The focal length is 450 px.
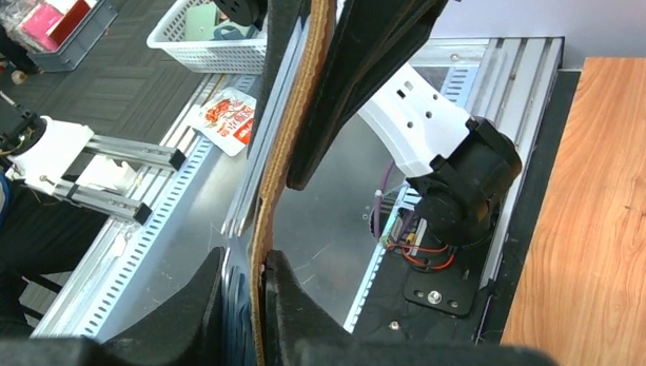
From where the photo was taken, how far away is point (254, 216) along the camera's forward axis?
108mm

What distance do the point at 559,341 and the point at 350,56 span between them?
40.8 cm

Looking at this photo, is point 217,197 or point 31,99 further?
point 31,99

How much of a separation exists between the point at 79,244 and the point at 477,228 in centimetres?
84.7

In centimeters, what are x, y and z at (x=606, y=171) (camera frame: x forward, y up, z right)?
(51.4, 1.1, 29.6)

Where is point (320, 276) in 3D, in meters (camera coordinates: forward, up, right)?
(0.544, -0.113, -0.004)

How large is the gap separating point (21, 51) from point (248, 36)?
338.3cm

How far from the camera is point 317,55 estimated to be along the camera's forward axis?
0.109 meters

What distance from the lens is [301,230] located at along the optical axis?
1.946ft

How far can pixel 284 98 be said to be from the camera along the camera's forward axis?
113 mm

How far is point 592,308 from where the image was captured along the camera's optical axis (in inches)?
17.31

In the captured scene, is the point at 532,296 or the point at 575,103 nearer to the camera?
the point at 532,296

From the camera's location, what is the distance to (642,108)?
546 millimetres

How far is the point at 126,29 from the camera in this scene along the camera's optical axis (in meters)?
3.110

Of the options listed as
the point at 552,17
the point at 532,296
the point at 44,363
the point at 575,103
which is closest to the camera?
the point at 44,363

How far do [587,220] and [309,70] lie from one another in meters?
0.469

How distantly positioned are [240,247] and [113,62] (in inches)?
125.91

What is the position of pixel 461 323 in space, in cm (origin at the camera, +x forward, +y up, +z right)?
(46.3, -14.0, 13.5)

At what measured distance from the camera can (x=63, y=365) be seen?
3.0 centimetres

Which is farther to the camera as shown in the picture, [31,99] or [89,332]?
[31,99]

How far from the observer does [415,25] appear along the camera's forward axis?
0.551ft

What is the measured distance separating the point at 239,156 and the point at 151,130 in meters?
1.742

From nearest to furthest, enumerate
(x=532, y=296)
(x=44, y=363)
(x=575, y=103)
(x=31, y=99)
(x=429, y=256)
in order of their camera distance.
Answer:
(x=44, y=363), (x=532, y=296), (x=429, y=256), (x=575, y=103), (x=31, y=99)
